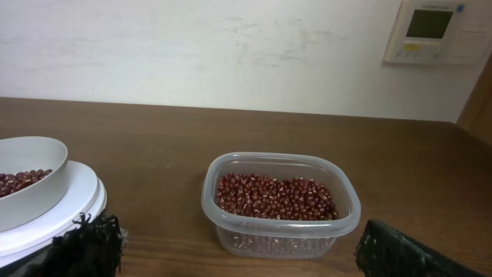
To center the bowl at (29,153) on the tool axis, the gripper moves 0.260 meters left and 0.069 meters down.
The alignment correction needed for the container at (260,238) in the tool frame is 0.015 meters right and 0.117 meters down.
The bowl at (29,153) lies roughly 0.329 meters from the fingertips.
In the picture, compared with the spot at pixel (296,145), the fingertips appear lower.
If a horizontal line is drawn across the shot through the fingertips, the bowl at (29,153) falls above it.
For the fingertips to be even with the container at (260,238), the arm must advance 0.108 meters.
